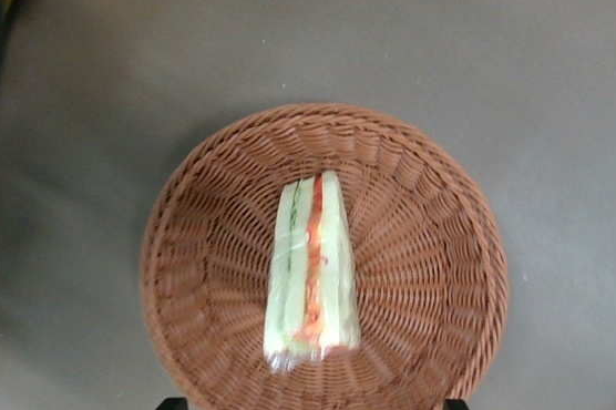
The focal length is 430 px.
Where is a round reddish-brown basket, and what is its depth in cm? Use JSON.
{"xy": [193, 218], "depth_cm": 35.8}
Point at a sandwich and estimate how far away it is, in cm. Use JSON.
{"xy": [312, 274], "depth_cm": 29.0}
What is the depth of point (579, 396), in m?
0.399
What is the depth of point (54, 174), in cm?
39.1
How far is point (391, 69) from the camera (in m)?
0.353
